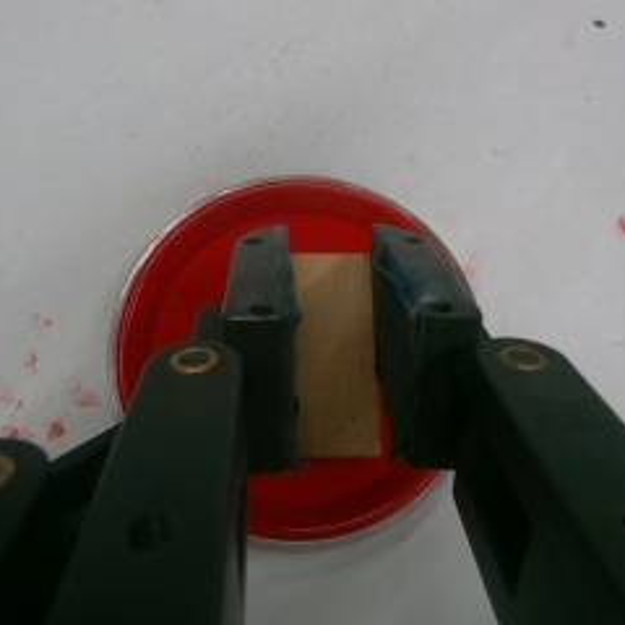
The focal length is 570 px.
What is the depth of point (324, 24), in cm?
14.8
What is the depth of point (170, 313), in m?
0.121
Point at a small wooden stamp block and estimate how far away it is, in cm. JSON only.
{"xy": [334, 352], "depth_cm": 9.9}
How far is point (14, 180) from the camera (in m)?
0.139
